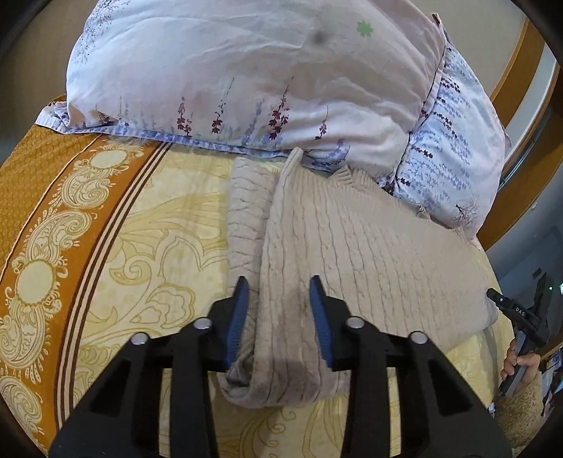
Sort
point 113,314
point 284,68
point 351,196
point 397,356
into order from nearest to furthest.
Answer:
point 397,356
point 113,314
point 284,68
point 351,196

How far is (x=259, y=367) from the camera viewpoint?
0.304ft

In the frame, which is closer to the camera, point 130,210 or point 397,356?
point 397,356

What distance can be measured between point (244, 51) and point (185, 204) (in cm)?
15.1

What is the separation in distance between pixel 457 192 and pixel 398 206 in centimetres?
16.1

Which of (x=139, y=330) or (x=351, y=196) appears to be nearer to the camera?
(x=139, y=330)

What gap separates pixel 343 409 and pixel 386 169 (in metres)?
0.307

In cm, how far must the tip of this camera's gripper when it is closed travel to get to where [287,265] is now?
1.8

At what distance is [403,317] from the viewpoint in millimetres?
157

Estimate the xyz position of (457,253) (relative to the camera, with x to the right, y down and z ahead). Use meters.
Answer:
(0.318, 0.042, 0.289)

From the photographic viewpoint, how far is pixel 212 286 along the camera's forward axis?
0.138 meters

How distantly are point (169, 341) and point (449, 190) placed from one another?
0.452 metres

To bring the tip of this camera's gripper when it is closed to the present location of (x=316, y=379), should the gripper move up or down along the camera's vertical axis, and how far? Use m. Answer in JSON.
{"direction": "down", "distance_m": 0.049}

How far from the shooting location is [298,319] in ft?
0.400

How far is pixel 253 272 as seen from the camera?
0.455 feet

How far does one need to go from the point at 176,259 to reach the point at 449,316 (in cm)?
28.2

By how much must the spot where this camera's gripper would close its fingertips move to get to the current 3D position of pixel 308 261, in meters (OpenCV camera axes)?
(0.021, -0.012, 0.029)

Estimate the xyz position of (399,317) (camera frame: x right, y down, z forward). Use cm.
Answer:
(10.2, 7.6, 15.5)

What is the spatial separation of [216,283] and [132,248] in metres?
0.069

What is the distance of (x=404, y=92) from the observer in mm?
226

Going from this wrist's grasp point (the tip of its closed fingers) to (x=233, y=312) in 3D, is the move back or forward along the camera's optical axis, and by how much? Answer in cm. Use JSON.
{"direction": "back", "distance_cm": 4.5}

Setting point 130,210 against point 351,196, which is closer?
point 130,210

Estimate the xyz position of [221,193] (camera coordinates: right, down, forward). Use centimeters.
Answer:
(-5.5, -3.5, 19.8)

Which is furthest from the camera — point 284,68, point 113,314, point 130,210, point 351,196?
point 351,196

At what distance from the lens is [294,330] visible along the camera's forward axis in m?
0.116

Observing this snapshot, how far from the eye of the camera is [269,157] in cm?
25.8

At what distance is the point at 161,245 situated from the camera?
0.462 feet
